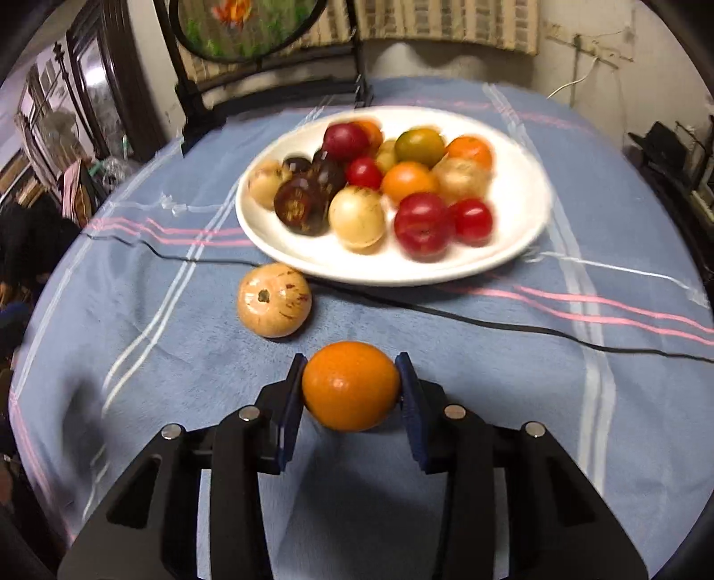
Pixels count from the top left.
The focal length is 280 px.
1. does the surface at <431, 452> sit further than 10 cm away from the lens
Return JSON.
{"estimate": false}
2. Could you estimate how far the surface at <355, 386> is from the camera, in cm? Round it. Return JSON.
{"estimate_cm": 9}
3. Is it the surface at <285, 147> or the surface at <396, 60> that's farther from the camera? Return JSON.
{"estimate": "surface at <396, 60>"}
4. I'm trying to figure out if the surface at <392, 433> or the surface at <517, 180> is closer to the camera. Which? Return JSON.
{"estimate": "surface at <392, 433>"}
